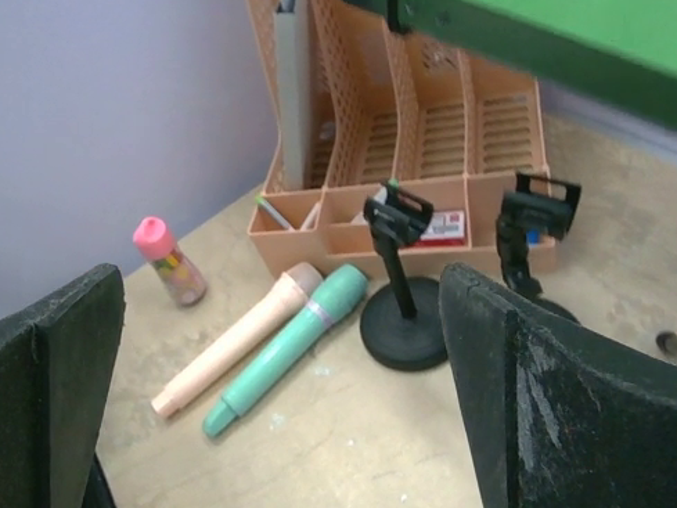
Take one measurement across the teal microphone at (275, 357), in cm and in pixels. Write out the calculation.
Actual size ≈ 23.2 cm
Edges: (203, 430), (360, 273)
Size in the image = √((360 - 203)² + (430 - 273)²) = 222 px
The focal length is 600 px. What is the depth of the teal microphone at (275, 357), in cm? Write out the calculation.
Distance from the camera = focal length · actual size / size in the image = 600 · 23.2 / 222 = 62.7 cm
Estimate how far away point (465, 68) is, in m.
0.76
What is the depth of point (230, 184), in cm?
91.1
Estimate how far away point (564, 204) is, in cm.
41.6
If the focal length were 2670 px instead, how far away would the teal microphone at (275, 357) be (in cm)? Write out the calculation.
Distance from the camera = focal length · actual size / size in the image = 2670 · 23.2 / 222 = 279.0 cm
